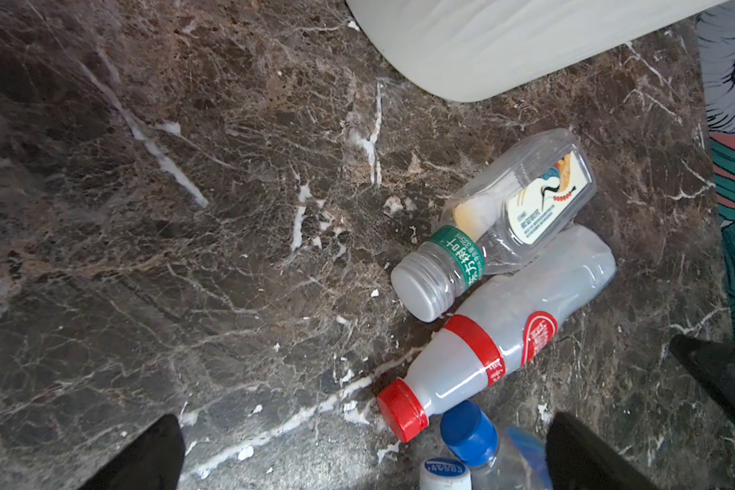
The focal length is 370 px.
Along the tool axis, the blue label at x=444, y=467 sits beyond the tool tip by 7.4 centimetres.
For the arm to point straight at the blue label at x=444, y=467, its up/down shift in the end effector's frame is 13.4 centimetres down.
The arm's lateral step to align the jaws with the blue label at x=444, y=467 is 5.1 centimetres to the right.
